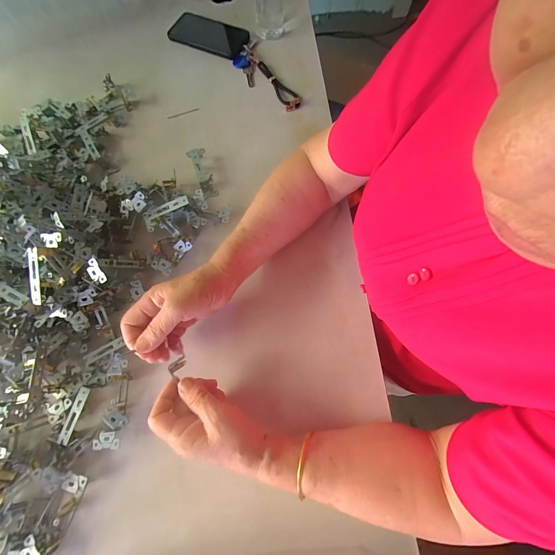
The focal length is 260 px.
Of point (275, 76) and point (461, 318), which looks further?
point (275, 76)

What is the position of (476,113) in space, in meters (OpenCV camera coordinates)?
(0.149, -0.123, 0.196)

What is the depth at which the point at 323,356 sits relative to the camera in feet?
1.22

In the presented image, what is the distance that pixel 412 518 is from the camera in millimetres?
259

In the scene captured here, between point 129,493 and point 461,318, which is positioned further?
point 129,493

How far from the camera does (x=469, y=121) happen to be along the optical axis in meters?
0.20

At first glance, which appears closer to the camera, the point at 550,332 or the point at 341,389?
the point at 550,332

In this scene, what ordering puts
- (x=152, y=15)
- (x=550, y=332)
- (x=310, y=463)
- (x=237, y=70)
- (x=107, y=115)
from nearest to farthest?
(x=550, y=332)
(x=310, y=463)
(x=107, y=115)
(x=237, y=70)
(x=152, y=15)

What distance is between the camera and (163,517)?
0.33 meters

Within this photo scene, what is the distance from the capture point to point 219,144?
484 mm

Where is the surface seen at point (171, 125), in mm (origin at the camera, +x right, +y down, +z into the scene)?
(-199, -287, 494)

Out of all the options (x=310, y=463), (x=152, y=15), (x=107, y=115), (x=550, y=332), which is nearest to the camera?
(x=550, y=332)

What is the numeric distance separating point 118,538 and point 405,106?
0.57 metres

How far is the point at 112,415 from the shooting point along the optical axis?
336 mm

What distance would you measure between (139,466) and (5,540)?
0.484 ft

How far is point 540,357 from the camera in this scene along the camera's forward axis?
0.605 feet

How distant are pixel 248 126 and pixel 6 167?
381 mm

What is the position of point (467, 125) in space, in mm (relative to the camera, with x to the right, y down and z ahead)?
(147, -117, 202)

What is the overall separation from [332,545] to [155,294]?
1.200ft

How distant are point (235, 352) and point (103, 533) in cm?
26.3

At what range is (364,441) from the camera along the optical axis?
0.30m

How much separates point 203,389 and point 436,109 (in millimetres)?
351

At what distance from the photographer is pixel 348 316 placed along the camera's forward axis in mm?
389
